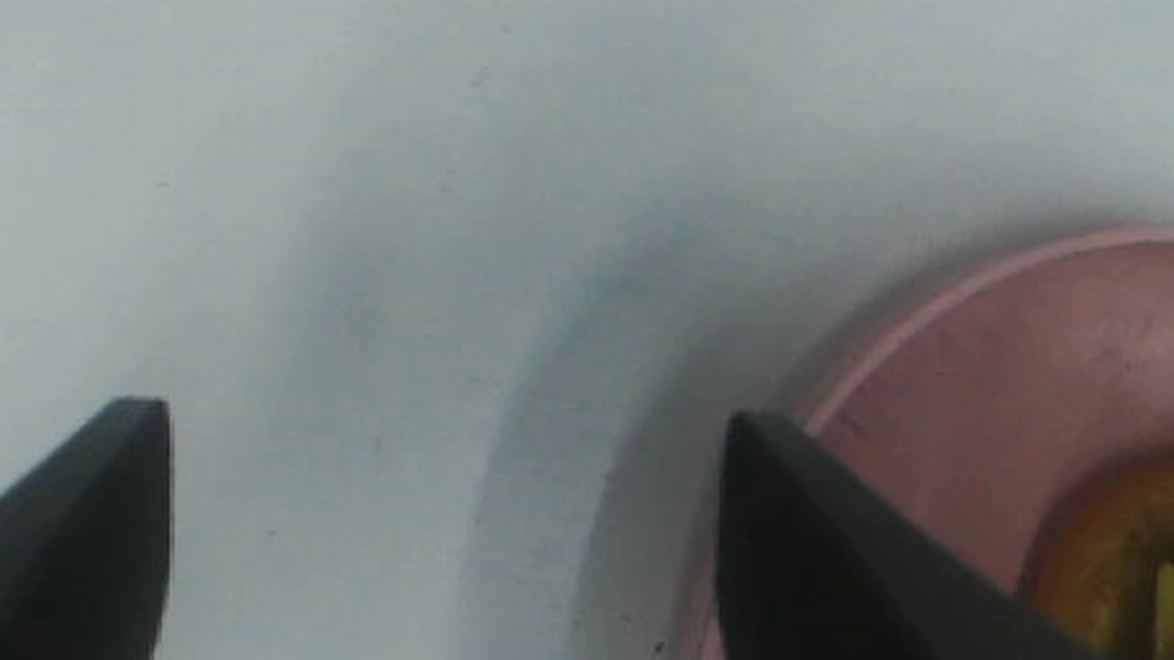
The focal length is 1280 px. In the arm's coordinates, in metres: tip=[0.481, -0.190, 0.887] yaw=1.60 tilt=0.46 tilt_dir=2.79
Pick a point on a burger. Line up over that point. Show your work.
Burger: pixel (1162, 553)
Spot straight below the gripper: (325, 371)
Offset right in the image ≈ 0.163 m
Offset up in the image ≈ -0.036 m
Image right, in the arm's axes = (cos(yaw), sin(yaw)) = (cos(1.60), sin(1.60)) = (-0.029, 1.000)
Image up, in the arm's axes = (-sin(yaw), cos(yaw)) = (-1.000, -0.029)
Move = offset right × image right + offset up × image up = 0.163 × (-0.029, 1.000) + (-0.036) × (-1.000, -0.029) = (0.031, 0.164) m
Goal = tip + move = (0.481, -0.190) + (0.031, 0.164) = (0.512, -0.026) m
Distance to move = √(0.031² + 0.164²) = 0.167 m
Already lined up (within 0.02 m)? 0.167 ≥ 0.02, so no
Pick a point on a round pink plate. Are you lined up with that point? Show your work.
Round pink plate: pixel (951, 445)
Spot straight below the gripper: (325, 371)
Offset right in the image ≈ 0.127 m
Offset up in the image ≈ -0.016 m
Image right, in the arm's axes = (cos(yaw), sin(yaw)) = (cos(1.60), sin(1.60)) = (-0.029, 1.000)
Image up, in the arm's axes = (-sin(yaw), cos(yaw)) = (-1.000, -0.029)
Move = offset right × image right + offset up × image up = 0.127 × (-0.029, 1.000) + (-0.016) × (-1.000, -0.029) = (0.012, 0.127) m
Goal = tip + move = (0.481, -0.190) + (0.012, 0.127) = (0.493, -0.063) m
Distance to move = √(0.012² + 0.127²) = 0.128 m
Lined up (within 0.02 m)? 0.128 ≥ 0.02, so no
